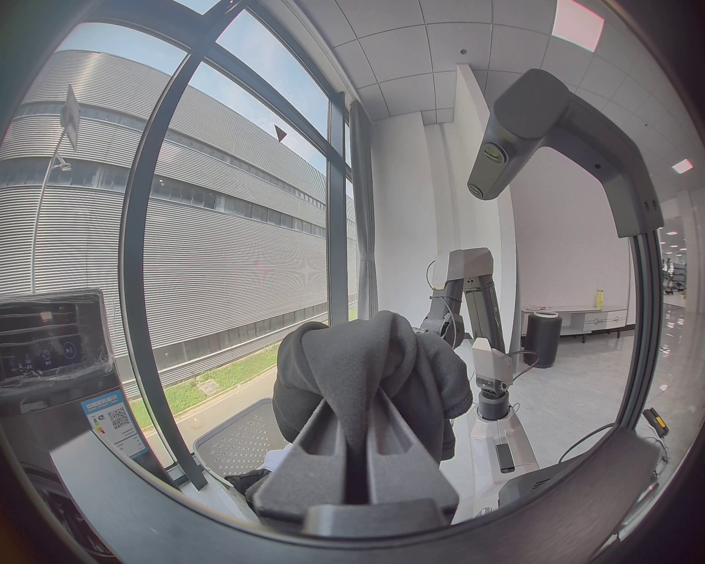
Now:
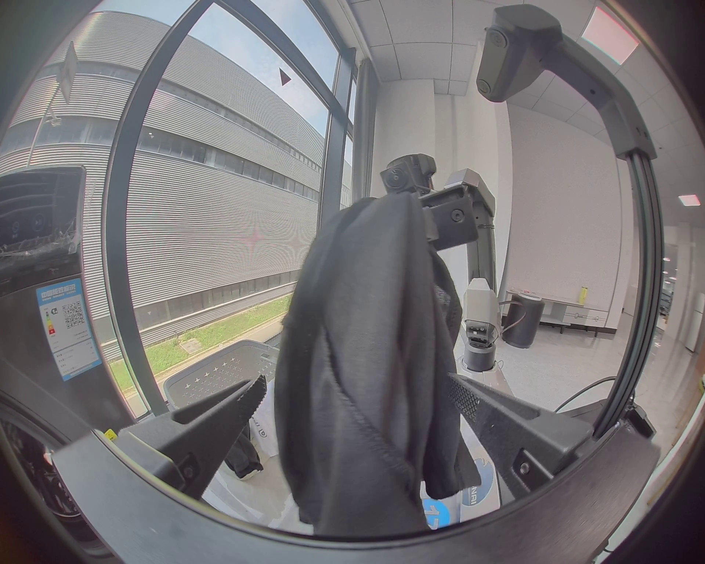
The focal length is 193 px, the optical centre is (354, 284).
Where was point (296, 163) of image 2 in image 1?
[303, 201]
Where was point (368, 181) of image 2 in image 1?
[372, 215]
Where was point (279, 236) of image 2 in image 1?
[290, 274]
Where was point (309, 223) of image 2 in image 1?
[319, 258]
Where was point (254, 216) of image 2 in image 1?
[265, 258]
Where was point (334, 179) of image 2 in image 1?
[341, 213]
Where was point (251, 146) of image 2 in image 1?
[258, 190]
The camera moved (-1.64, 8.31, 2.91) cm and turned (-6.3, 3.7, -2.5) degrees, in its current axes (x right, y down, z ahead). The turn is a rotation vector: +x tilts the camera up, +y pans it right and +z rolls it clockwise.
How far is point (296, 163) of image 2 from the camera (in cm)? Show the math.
Match in image 1: (303, 201)
Lens distortion: too large to triangulate
Depth by eye ~ 110.4 cm
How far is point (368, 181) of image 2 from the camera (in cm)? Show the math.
Match in image 1: (372, 215)
Lens distortion: too large to triangulate
Depth by eye ~ 175.6 cm
